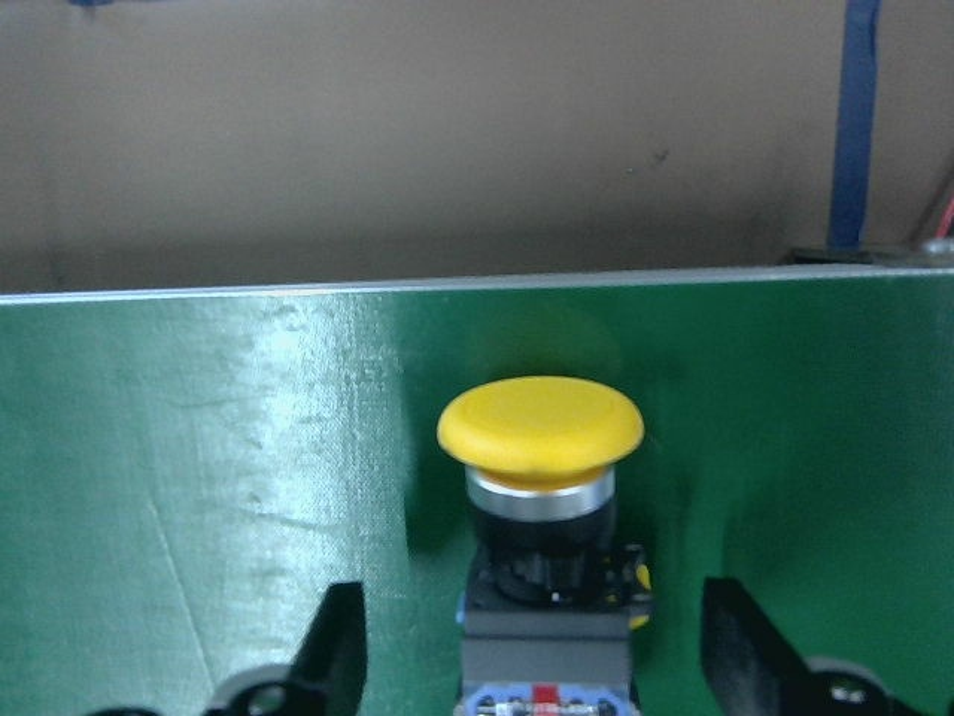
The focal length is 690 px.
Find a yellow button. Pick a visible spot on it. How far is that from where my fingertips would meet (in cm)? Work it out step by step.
Where the fingertips would meet: pixel (531, 609), depth: about 16.0 cm
Yellow button: pixel (538, 431), depth: about 13.6 cm
Forward = object depth - fingertip depth = 13.6 - 16.0 = -2.4 cm
Right of the fingertips: about 0.0 cm
Down from the fingertips: about -4.4 cm
Distance = sqrt(forward^2 + right^2 + down^2) = sqrt((-2.4)^2 + 0.0^2 + (-4.4)^2) = 5.0 cm
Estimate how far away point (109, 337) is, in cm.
16.3
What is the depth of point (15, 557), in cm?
17.7
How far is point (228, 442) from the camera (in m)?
0.17
